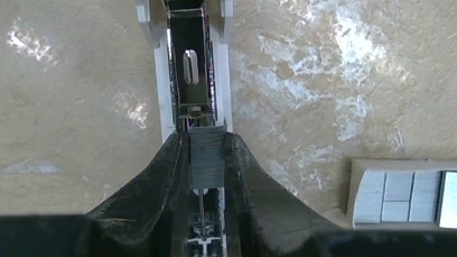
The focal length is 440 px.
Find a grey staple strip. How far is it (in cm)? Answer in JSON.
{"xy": [206, 139], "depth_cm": 15.3}
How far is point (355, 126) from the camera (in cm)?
19.4
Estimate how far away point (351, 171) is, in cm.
19.5
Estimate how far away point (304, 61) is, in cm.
18.8
